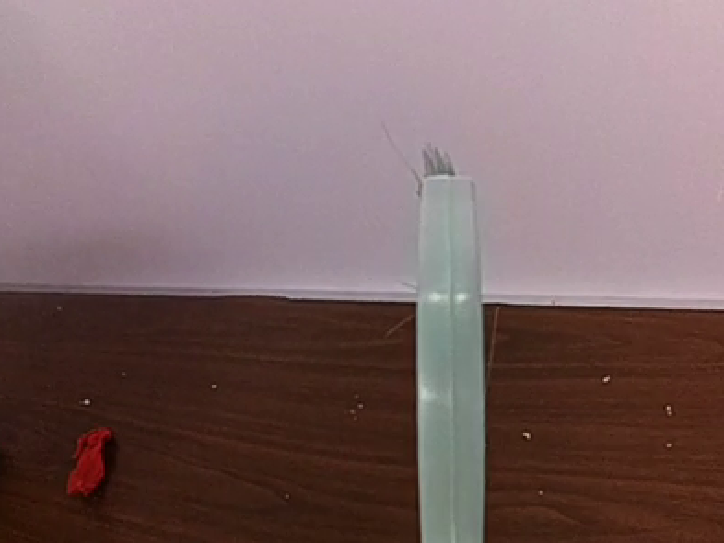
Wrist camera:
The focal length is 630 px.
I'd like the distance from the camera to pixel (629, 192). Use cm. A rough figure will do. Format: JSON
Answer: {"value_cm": 51}
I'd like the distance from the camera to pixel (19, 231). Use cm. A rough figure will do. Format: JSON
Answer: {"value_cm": 77}
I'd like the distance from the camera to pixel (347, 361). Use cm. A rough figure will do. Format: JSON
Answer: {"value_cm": 55}
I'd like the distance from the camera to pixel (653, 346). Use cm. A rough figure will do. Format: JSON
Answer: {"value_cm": 49}
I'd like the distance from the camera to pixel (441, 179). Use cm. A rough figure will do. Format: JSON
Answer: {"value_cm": 12}
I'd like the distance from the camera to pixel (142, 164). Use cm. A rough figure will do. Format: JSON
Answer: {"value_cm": 65}
